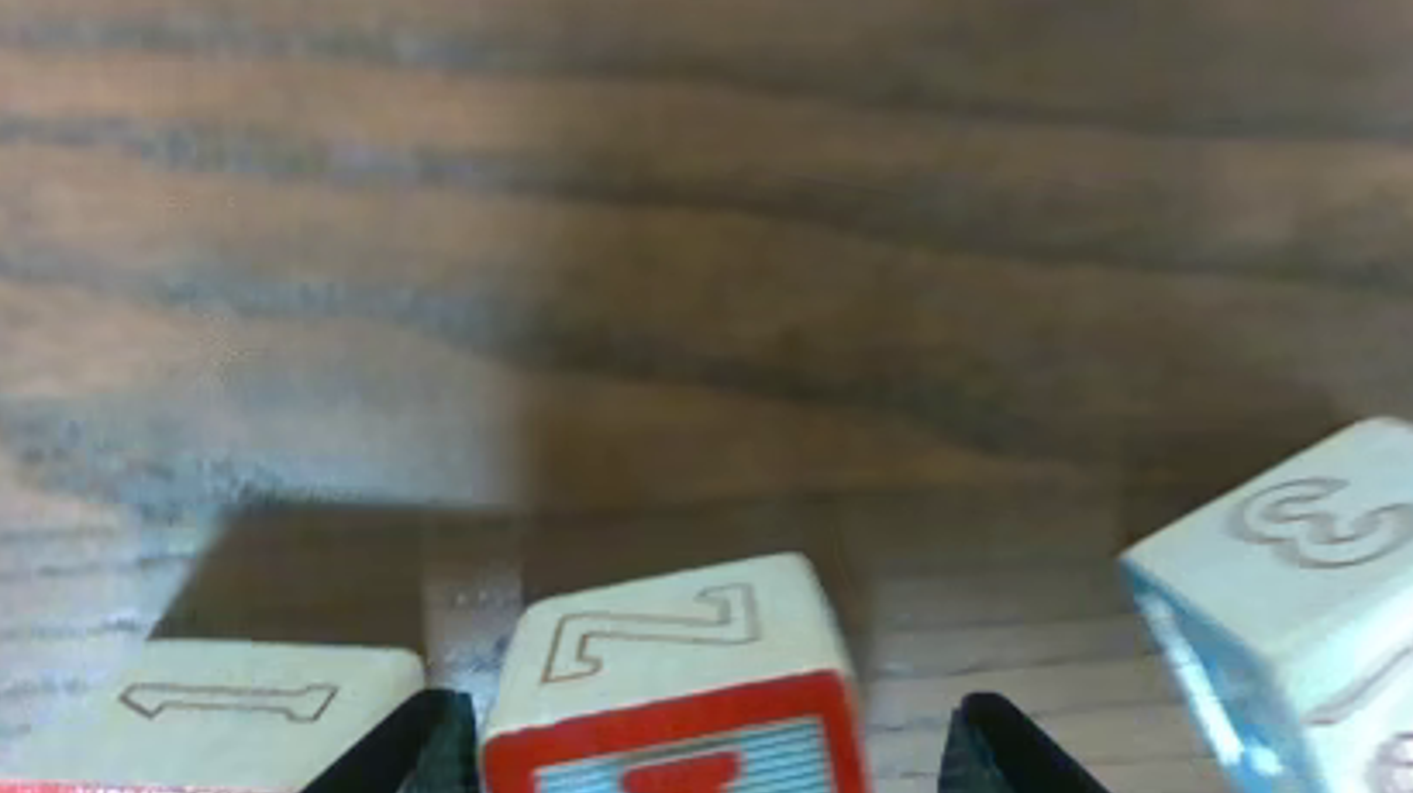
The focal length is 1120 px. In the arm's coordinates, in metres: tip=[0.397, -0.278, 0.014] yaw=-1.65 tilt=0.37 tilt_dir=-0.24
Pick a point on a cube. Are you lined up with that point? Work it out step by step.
Cube: at (1400, 605)
Spot straight below the gripper: (690, 748)
Error right in the picture ≈ 0.056 m
Error up in the picture ≈ 0.015 m
Picture right, in the arm's axes = (cos(yaw), sin(yaw)) = (cos(-1.65), sin(-1.65)) = (-0.079, -0.997)
Picture up, in the arm's axes = (-sin(yaw), cos(yaw)) = (0.997, -0.079)
Move = error right × picture right + error up × picture up = 0.056 × (-0.079, -0.997) + 0.015 × (0.997, -0.079) = (0.011, -0.057) m
New position = tip + move = (0.397, -0.278) + (0.011, -0.057) = (0.408, -0.335) m
Length of the move = √(0.011² + (-0.057)²) = 0.058 m
Lined up (within 0.02 m)? 0.058 ≥ 0.02, so no
